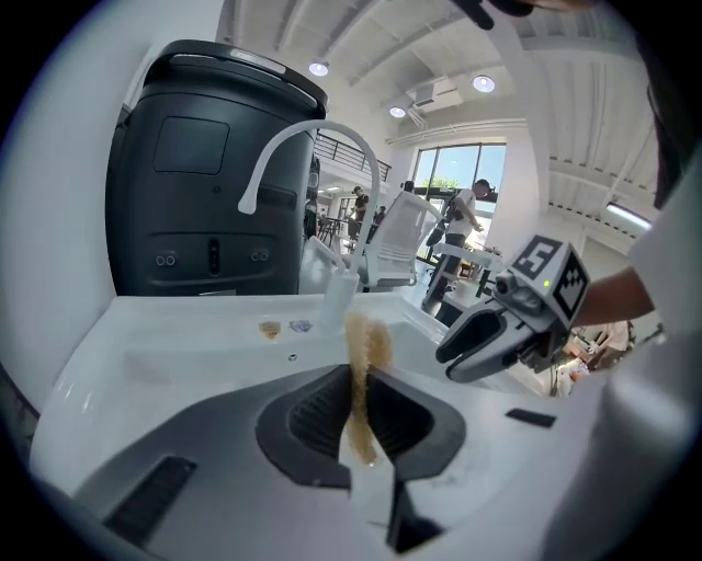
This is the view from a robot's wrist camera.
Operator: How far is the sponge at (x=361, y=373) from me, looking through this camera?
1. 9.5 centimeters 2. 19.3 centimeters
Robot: 1.
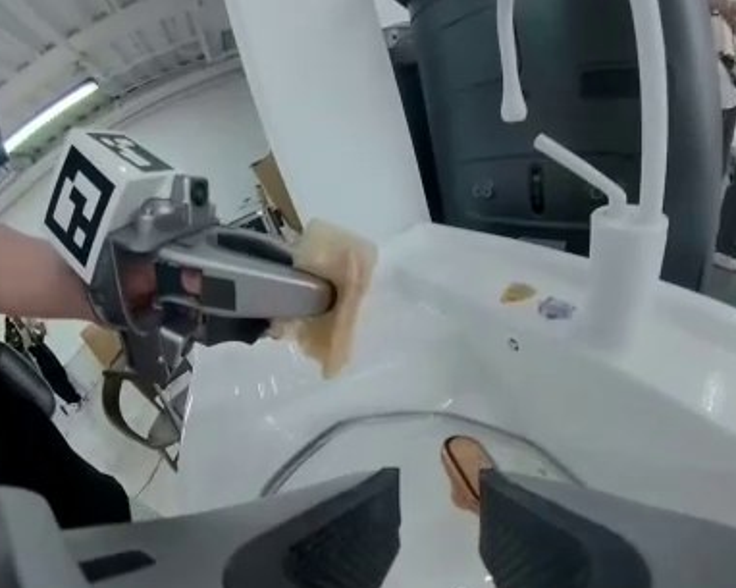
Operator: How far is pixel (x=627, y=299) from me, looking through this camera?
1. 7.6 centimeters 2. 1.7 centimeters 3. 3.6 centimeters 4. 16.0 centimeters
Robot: 4.
